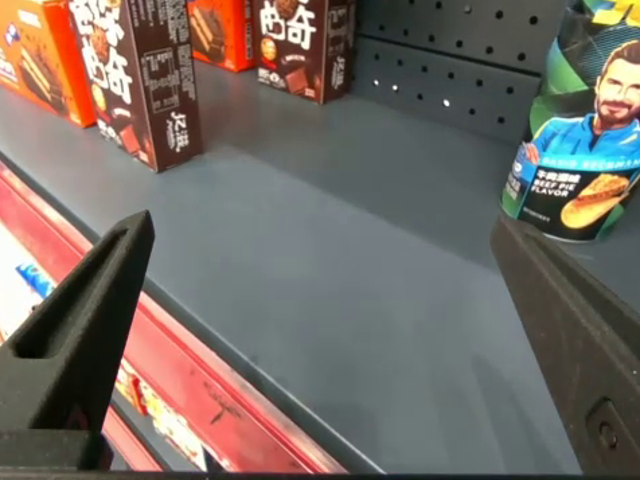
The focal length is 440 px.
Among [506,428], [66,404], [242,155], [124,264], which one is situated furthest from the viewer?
[242,155]

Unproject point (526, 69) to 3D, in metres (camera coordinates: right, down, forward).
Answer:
(0.168, -0.140, 0.369)

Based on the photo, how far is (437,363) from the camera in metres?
0.202

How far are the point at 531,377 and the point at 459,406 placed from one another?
38mm

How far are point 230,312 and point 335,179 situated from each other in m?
0.130

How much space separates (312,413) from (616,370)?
127mm

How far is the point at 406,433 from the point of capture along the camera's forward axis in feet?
0.583

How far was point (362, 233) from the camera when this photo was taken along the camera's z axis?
26.6cm

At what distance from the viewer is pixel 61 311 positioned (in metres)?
0.084

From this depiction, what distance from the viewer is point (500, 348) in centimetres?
20.9

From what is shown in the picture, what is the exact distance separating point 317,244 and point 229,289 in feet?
0.194

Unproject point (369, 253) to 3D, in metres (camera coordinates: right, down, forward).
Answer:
(0.027, 0.008, 0.253)

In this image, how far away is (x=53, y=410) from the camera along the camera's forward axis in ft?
0.221

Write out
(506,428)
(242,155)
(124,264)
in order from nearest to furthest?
(124,264) < (506,428) < (242,155)

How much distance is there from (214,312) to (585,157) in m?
0.221

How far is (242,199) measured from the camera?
0.960ft

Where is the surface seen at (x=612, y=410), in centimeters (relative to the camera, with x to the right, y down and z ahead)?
(5.1, 3.0, 8.0)

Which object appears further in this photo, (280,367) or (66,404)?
(280,367)

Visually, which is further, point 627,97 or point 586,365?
point 627,97

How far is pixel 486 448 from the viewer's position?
6.89 inches

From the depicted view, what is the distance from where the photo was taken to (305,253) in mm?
253

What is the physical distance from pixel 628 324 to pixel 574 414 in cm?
2.1

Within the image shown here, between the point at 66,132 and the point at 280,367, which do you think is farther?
the point at 66,132
